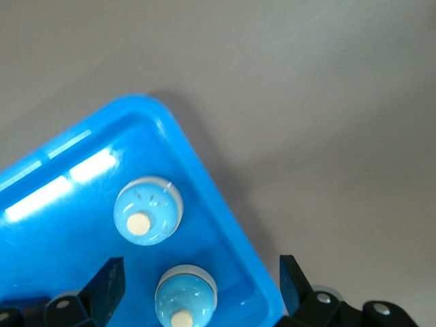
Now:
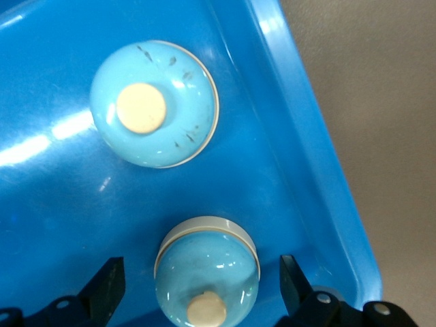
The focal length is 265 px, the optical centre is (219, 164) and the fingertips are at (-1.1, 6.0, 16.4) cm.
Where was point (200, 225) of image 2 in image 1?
[179, 271]
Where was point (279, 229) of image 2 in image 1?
[228, 269]
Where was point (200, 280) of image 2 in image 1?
[178, 303]
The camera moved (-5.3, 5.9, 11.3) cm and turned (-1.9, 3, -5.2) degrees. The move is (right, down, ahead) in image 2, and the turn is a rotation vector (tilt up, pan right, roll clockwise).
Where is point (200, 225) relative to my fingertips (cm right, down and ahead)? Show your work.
Match in image 1: (179, 271)
Lens distortion: small
Without the rotation = (179, 271) rotated by (1.9, -3, 5.2) degrees = (156, 257)
Shift in x = 156 − 200 = -44 px
Pixels from centre = 156 − 219 = -63 px
Depth = (focal length × move right − pixels from centre × move ahead) / shift = (265 × (-5.3) − (-63) × 11.3) / (-44) = (-1404.5 − (-711.9)) / (-44) = -692.6 / (-44) = 15.7 cm
Right of the camera = (x − centre x) × depth / focal length = (200 − 219) × 15.7 / 265 = -1.1 cm
Down from the camera = (y − centre y) × depth / focal length = (225 − 164) × 15.7 / 265 = 3.6 cm
From the fingertips = (right, down, depth) − fingertips = (-1.1, 3.6, 15.7) − (-1.1, 6.0, 16.4) = (0.0, -2.4, -0.7) cm
Between the fingers? no
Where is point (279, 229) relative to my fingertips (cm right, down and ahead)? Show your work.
Match in image 1: (228, 269)
Lens distortion: small
Without the rotation = (228, 269) rotated by (1.9, -3, 5.2) degrees = (205, 259)
Shift in x = 205 − 279 = -74 px
Pixels from centre = 205 − 219 = -14 px
Depth = (focal length × move right − pixels from centre × move ahead) / shift = (265 × (-5.3) − (-14) × 11.3) / (-74) = (-1404.5 − (-158.2)) / (-74) = -1246.3 / (-74) = 16.8 cm
Right of the camera = (x − centre x) × depth / focal length = (279 − 219) × 16.8 / 265 = 3.8 cm
Down from the camera = (y − centre y) × depth / focal length = (229 − 164) × 16.8 / 265 = 4.1 cm
From the fingertips = (right, down, depth) − fingertips = (3.8, 4.1, 16.8) − (-1.1, 6.0, 16.4) = (4.9, -1.9, 0.4) cm
Between the fingers? maybe
